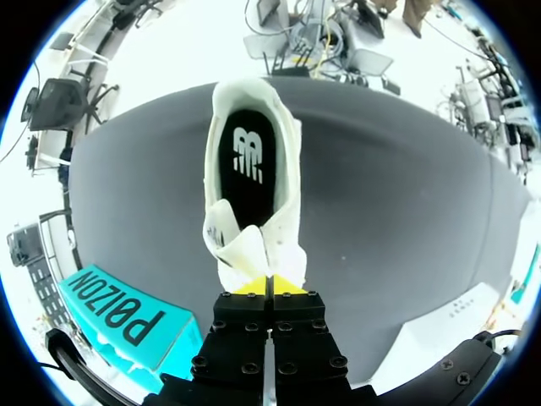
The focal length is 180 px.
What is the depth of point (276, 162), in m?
0.182
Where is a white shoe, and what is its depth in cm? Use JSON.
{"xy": [252, 167], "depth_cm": 18.3}
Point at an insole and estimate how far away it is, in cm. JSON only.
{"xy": [247, 148], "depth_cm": 17.7}
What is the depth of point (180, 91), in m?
0.216
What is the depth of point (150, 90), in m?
0.936
